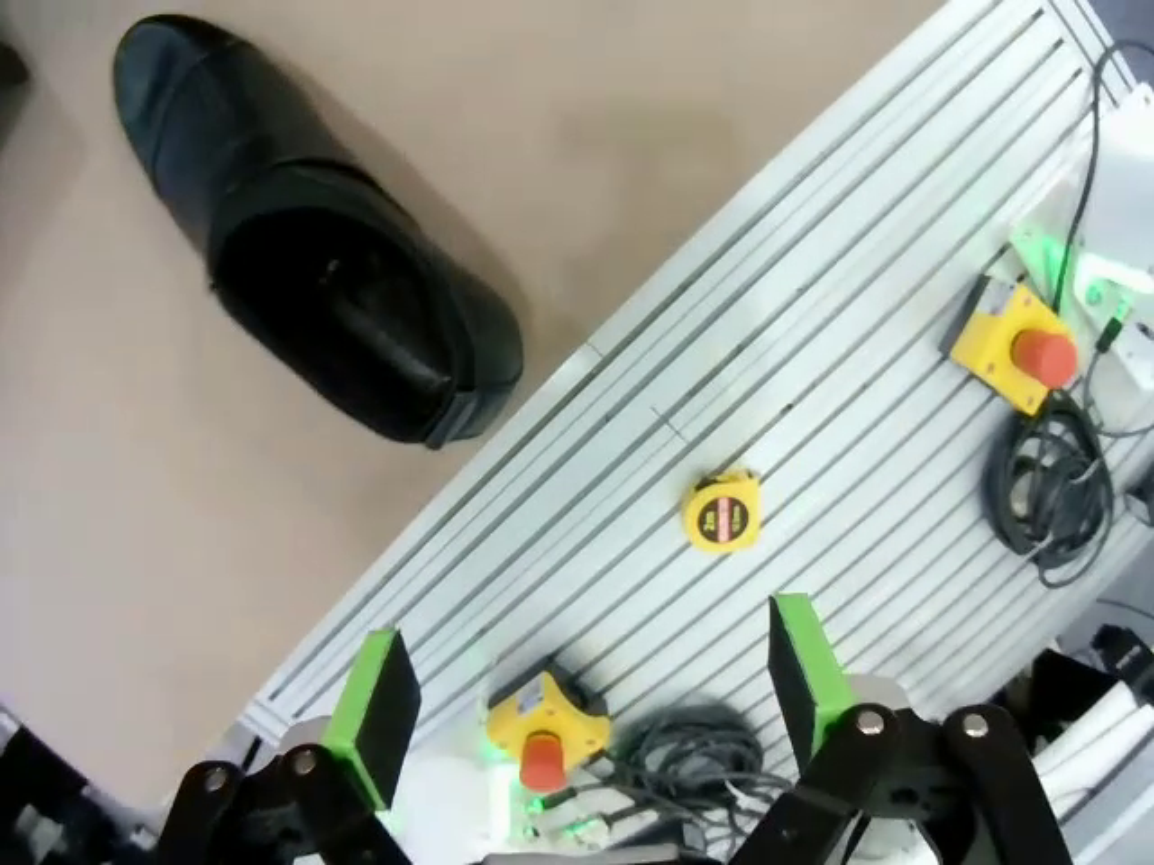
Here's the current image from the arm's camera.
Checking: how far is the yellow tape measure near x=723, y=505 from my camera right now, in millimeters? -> The depth is 477 mm.
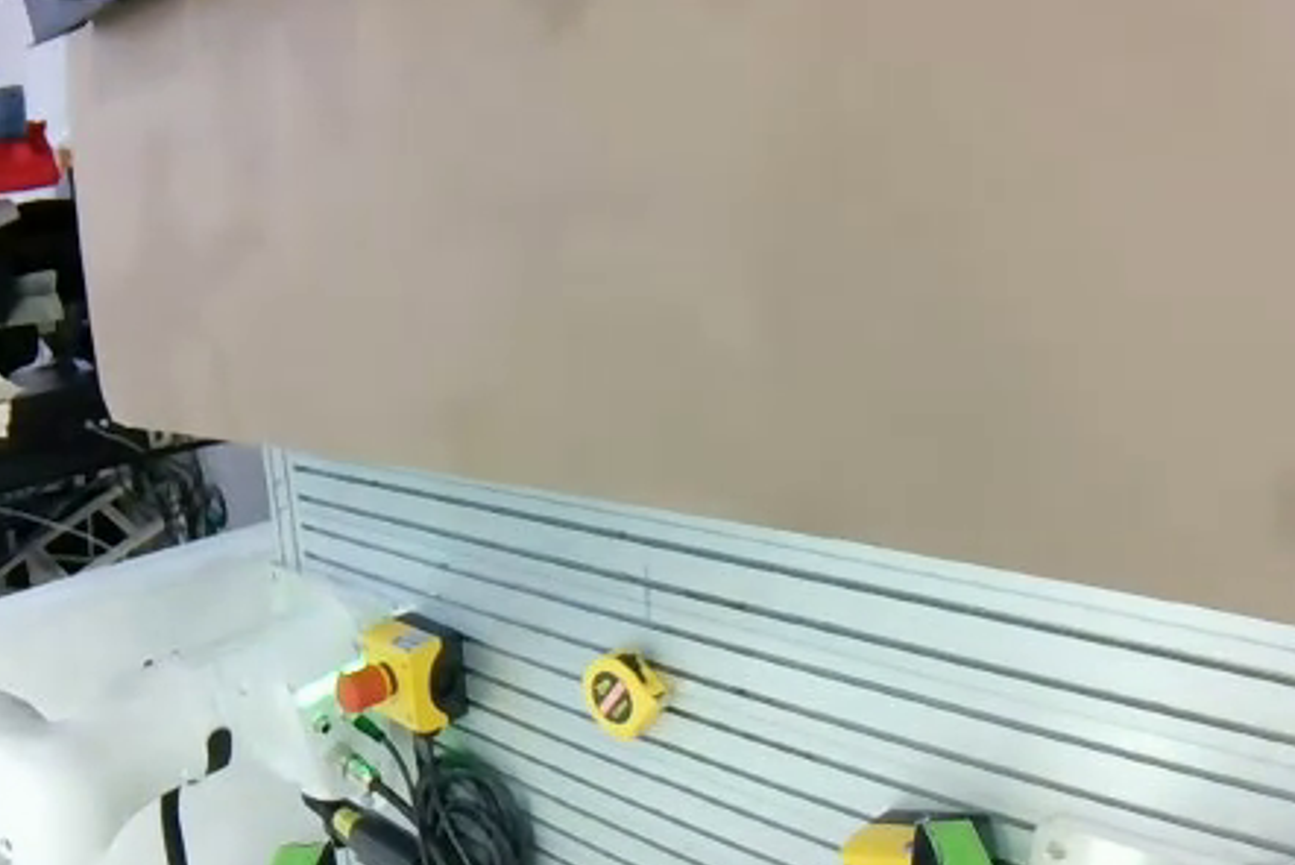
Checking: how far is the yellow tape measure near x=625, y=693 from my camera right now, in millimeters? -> The depth is 738 mm.
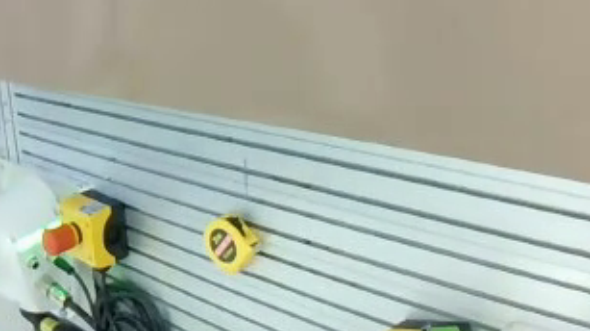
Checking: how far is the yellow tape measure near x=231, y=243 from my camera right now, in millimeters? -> The depth is 740 mm.
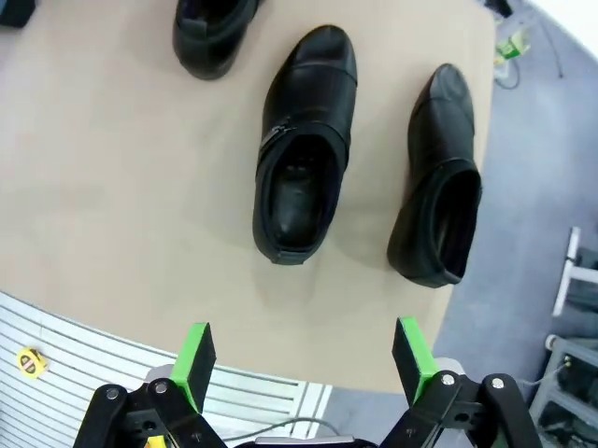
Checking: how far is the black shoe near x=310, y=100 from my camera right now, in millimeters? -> The depth is 310 mm.
